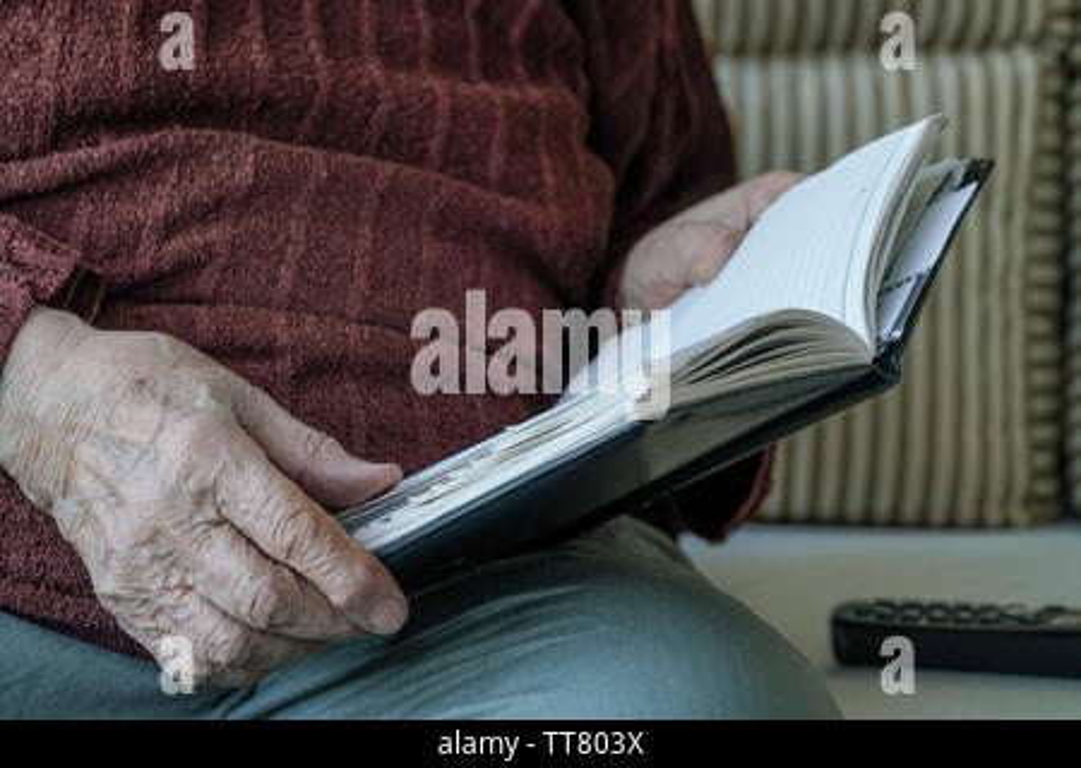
Tell me how far into the scene the open book sits, measured from the camera. (Unit: metres)

0.711m.

